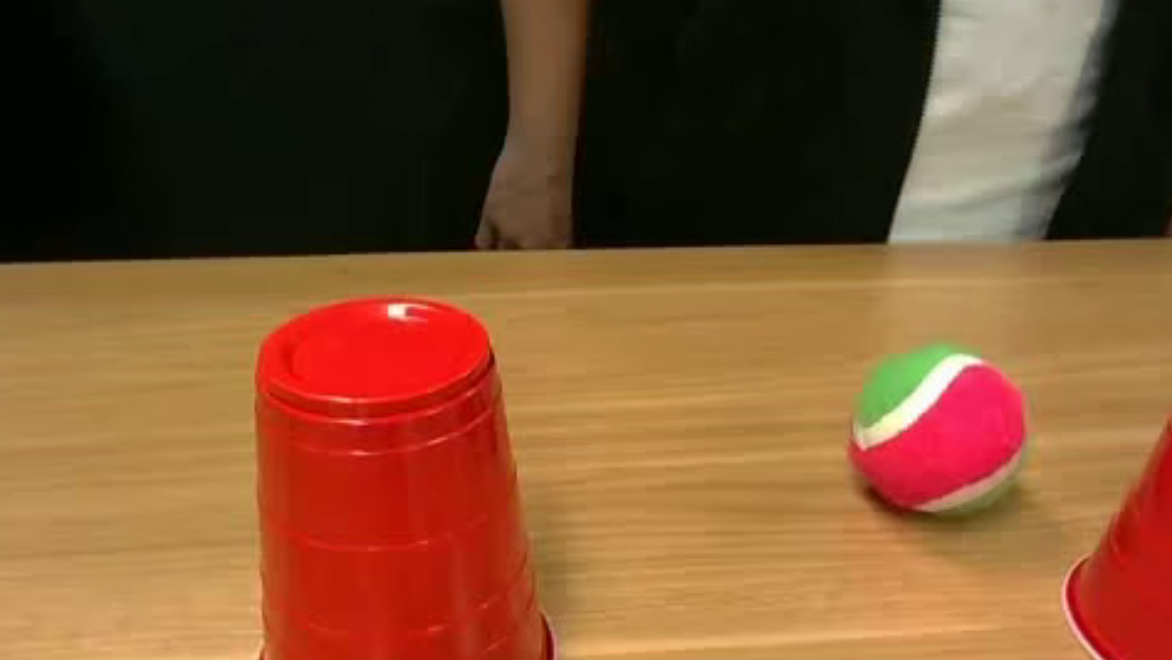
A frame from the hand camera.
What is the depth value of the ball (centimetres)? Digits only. 34.8
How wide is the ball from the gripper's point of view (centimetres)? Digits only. 6.0
